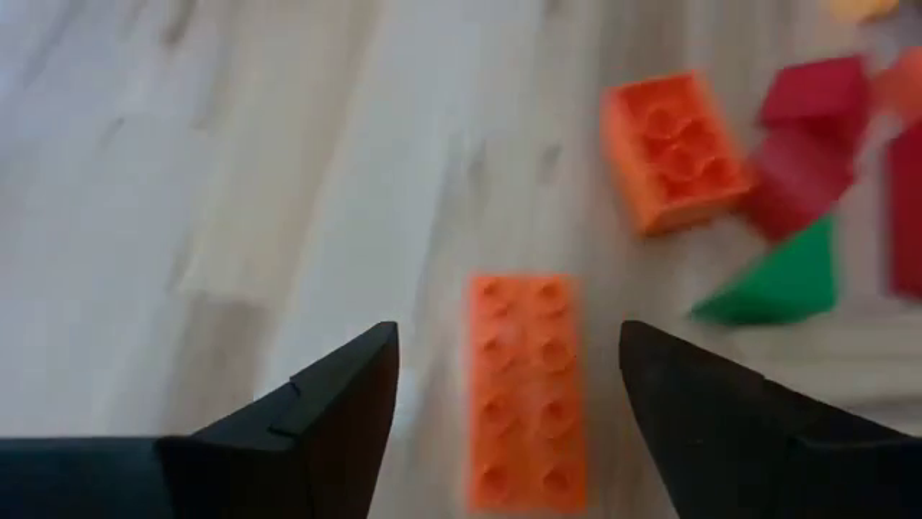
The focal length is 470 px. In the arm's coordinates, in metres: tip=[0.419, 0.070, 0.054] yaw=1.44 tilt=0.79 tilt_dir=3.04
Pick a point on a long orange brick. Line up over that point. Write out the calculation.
Long orange brick: pixel (526, 381)
Going straight down, the gripper lands at: (504, 364)
Gap right in the picture ≈ 0.007 m
Gap up in the picture ≈ -0.004 m
Picture right, in the arm's axes = (cos(yaw), sin(yaw)) = (cos(1.44), sin(1.44)) = (0.130, 0.991)
Picture up, in the arm's axes = (-sin(yaw), cos(yaw)) = (-0.991, 0.130)
Move = gap right * picture right + gap up * picture up = 0.007 * (0.130, 0.991) + (-0.004) * (-0.991, 0.130) = (0.005, 0.006) m
Target = tip + move = (0.419, 0.070) + (0.005, 0.006) = (0.424, 0.076) m
Length of the move = sqrt(0.005^2 + 0.006^2) = 0.008 m
Lined up before the move (within 0.02 m)? 0.008 < 0.02, so yes
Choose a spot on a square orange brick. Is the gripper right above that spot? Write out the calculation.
Square orange brick: pixel (676, 149)
Going straight down, the gripper lands at: (504, 364)
Gap right in the picture ≈ 0.058 m
Gap up in the picture ≈ 0.068 m
Picture right, in the arm's axes = (cos(yaw), sin(yaw)) = (cos(1.44), sin(1.44)) = (0.130, 0.991)
Picture up, in the arm's axes = (-sin(yaw), cos(yaw)) = (-0.991, 0.130)
Move = gap right * picture right + gap up * picture up = 0.058 * (0.130, 0.991) + 0.068 * (-0.991, 0.130) = (-0.060, 0.066) m
Target = tip + move = (0.419, 0.070) + (-0.060, 0.066) = (0.359, 0.136) m
Length of the move = sqrt((-0.060)^2 + 0.066^2) = 0.089 m
Lined up (within 0.02 m)? 0.089 >= 0.02, so no
